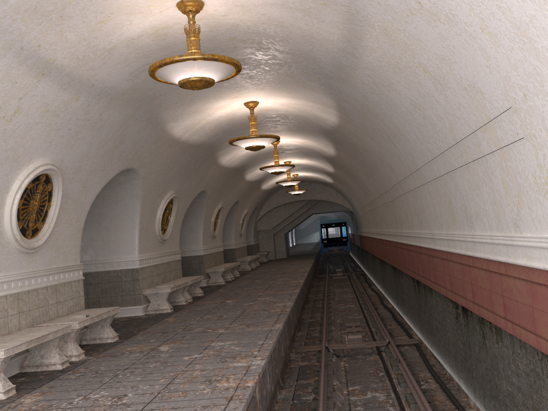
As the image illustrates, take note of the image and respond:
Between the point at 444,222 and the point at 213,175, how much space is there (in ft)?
30.7

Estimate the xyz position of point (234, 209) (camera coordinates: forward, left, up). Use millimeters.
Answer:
(23177, 1618, -155)

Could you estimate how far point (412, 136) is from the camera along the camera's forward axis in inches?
298

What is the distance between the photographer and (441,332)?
9385mm

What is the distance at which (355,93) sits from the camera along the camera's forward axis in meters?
8.24

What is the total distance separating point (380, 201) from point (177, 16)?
32.7 ft

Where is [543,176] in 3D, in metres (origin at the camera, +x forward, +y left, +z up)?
(3.97, -1.91, 0.21)

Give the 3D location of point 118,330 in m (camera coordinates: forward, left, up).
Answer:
(9.81, 2.69, -2.16)

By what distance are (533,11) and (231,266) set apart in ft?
54.0

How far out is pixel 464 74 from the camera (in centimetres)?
458

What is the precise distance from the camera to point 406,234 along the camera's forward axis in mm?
11690

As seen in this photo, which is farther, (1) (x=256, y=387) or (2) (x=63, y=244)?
(2) (x=63, y=244)

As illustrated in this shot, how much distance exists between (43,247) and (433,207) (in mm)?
5591

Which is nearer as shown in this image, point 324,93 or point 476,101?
point 476,101

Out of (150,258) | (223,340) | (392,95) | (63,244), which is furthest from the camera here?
(150,258)

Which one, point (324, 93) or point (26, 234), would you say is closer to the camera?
point (26, 234)

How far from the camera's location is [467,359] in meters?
7.67

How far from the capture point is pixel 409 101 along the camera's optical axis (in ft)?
21.4

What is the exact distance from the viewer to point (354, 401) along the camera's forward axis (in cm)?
837

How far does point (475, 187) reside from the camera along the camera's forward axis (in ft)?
18.9

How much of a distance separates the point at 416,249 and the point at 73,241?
609 cm

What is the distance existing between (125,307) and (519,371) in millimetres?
8335

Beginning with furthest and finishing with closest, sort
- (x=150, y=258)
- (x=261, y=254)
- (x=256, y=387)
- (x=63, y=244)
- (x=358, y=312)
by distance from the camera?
(x=261, y=254) → (x=358, y=312) → (x=150, y=258) → (x=63, y=244) → (x=256, y=387)
